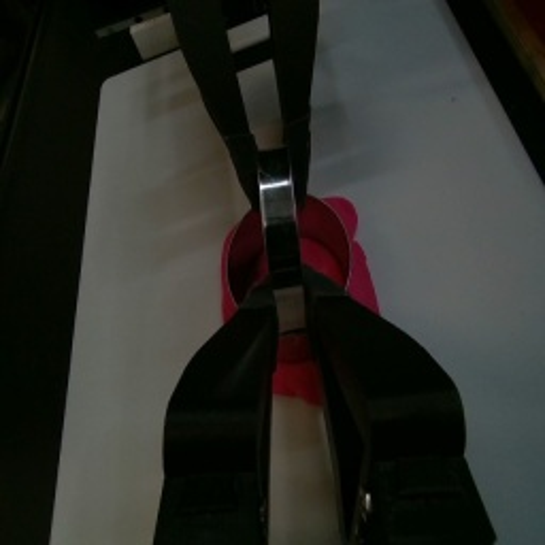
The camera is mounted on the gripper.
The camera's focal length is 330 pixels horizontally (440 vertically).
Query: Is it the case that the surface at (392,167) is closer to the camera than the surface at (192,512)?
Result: No.
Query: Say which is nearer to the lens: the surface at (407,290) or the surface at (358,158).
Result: Going with the surface at (407,290).
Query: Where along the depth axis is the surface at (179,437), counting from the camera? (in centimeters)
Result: Looks like 7.1 cm.
